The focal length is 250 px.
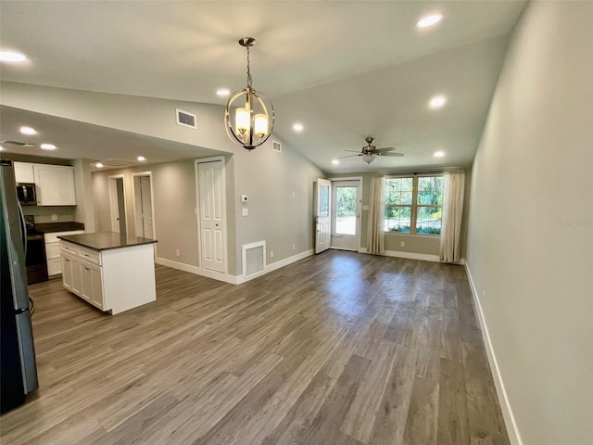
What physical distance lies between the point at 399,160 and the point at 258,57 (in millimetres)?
4421

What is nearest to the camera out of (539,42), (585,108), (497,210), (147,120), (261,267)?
(585,108)

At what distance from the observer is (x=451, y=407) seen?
182 centimetres

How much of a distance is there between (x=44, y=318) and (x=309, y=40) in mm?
4352

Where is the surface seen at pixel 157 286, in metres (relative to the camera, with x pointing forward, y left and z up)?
(4.34, 2.44, -1.11)

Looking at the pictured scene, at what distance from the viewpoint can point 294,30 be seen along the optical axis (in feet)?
6.23

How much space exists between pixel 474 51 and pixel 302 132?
9.62ft

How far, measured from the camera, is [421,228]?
21.1ft

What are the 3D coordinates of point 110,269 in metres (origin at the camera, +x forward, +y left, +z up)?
(3.20, 2.40, -0.60)

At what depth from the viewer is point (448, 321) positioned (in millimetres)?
3105

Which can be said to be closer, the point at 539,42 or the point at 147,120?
the point at 539,42

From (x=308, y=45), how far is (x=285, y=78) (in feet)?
2.50

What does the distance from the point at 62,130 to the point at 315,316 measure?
3.75m

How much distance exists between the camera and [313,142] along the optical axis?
5.28 m

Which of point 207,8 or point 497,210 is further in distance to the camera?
point 497,210

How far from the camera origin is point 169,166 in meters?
5.19

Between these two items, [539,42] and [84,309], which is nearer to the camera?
[539,42]

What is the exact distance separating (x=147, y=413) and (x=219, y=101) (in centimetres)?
353

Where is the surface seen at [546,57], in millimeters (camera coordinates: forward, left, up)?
(1302, -1311, 863)

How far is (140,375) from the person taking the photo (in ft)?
6.98

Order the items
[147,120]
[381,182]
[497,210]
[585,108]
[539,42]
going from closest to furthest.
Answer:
[585,108]
[539,42]
[497,210]
[147,120]
[381,182]

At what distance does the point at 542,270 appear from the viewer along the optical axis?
49.1 inches

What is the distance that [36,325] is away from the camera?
2912 millimetres
